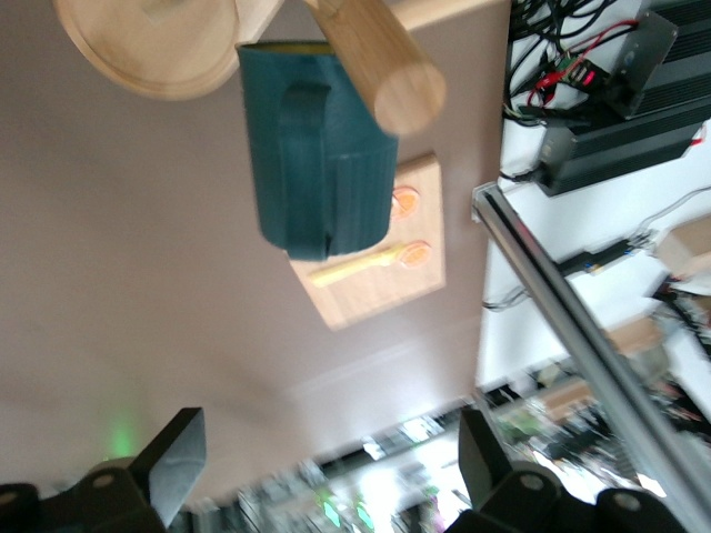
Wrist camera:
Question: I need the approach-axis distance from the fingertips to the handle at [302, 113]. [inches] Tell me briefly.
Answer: About 0.6 in, forward only.

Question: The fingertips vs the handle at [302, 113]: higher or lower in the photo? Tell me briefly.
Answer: The fingertips are lower in the photo.

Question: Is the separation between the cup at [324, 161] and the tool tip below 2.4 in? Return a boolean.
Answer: False

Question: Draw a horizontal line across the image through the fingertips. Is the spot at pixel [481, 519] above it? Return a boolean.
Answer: False.

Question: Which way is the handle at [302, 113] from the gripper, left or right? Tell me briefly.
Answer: From what I can see, left.

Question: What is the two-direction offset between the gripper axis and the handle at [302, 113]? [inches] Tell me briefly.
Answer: Shift 0.5 in left and 4.8 in up.

